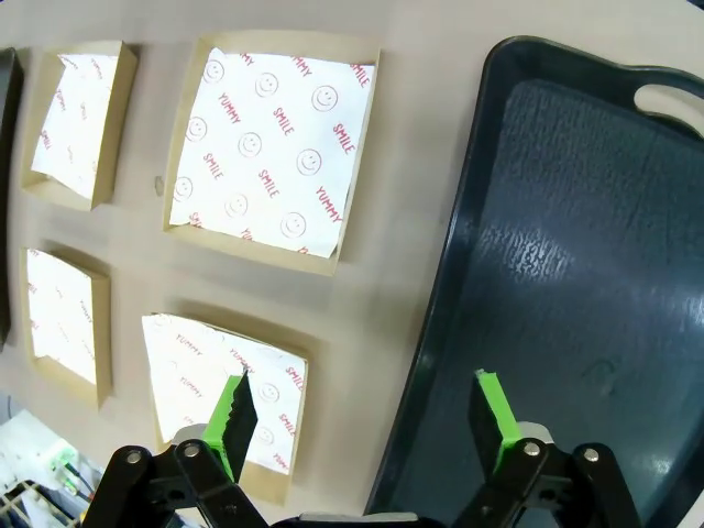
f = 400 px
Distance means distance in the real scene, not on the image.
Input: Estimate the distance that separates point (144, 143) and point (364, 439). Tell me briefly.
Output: It's about 292mm.
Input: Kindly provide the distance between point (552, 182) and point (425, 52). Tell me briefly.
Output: About 115mm.
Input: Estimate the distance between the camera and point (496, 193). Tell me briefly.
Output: 232mm, roughly.
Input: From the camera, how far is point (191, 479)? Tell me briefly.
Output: 78mm from the camera.
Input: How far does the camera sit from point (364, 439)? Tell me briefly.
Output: Looks like 288mm.
